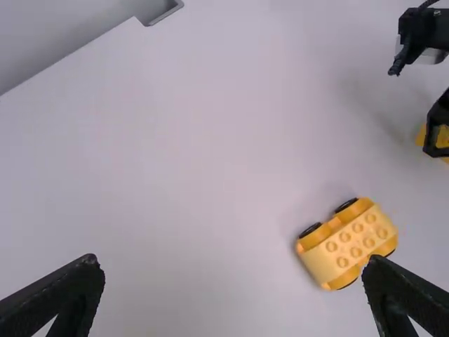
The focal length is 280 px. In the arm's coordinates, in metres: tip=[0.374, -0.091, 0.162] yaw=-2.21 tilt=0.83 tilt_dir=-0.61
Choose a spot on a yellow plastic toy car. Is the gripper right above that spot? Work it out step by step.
Yellow plastic toy car: pixel (334, 248)
Going straight down, the gripper lands at: (237, 274)
Offset right in the image ≈ 0.089 m
Offset up in the image ≈ 0.021 m
Image right, in the arm's axes = (cos(yaw), sin(yaw)) = (cos(-2.21), sin(-2.21)) = (-0.597, -0.803)
Image up, in the arm's axes = (-sin(yaw), cos(yaw)) = (0.803, -0.597)
Move = offset right · image right + offset up · image up = 0.089 · (-0.597, -0.803) + 0.021 · (0.803, -0.597) = (-0.036, -0.084) m
Target = tip + move = (0.374, -0.091) + (-0.036, -0.084) = (0.338, -0.175) m
Distance to move = √((-0.036)² + (-0.084)²) = 0.091 m
Lined up (within 0.02 m)? 0.091 ≥ 0.02, so no
